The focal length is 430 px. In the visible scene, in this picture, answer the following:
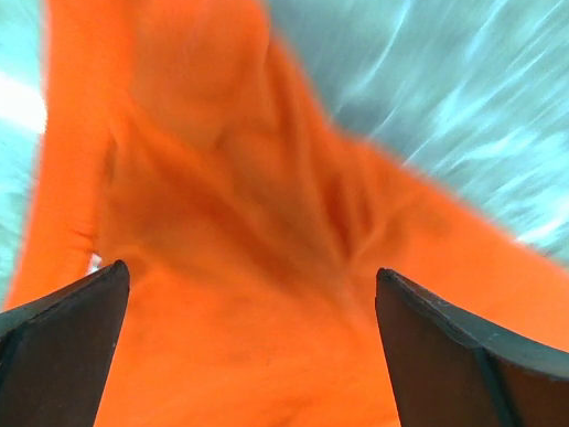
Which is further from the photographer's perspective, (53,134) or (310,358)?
(310,358)

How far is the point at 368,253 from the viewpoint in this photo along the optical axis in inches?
7.63

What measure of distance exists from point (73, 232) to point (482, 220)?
0.588 ft

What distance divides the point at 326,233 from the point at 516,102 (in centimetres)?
9.4

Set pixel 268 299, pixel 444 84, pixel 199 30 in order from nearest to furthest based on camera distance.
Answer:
pixel 199 30 < pixel 444 84 < pixel 268 299

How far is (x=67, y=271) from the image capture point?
0.580ft

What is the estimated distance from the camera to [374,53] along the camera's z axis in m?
0.161

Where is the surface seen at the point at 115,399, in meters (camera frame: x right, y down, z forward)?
(-0.083, 0.092, 0.206)

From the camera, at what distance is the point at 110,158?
16.0 cm

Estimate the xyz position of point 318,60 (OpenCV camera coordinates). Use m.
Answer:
(0.012, -0.055, 0.158)

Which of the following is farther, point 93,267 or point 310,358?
point 310,358

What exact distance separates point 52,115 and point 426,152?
0.145m

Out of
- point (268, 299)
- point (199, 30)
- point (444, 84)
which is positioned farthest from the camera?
point (268, 299)

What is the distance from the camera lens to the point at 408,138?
178 millimetres

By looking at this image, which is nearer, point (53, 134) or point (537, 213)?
point (53, 134)

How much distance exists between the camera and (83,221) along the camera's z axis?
168 mm

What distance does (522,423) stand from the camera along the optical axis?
0.064 metres

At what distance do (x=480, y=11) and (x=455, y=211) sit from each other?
0.267ft

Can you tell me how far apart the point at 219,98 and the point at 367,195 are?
0.239ft

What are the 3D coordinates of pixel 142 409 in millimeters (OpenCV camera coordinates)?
(-71, 98, 209)

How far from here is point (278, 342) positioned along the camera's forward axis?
0.208 metres

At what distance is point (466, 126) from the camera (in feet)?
0.590

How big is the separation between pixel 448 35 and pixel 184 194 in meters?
0.116
